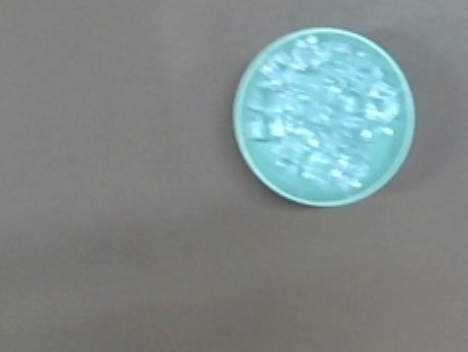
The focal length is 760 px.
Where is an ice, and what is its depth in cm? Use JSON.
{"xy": [323, 118], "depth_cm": 59.7}
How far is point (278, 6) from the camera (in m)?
0.619
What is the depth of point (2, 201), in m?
0.637
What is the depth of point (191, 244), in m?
0.641
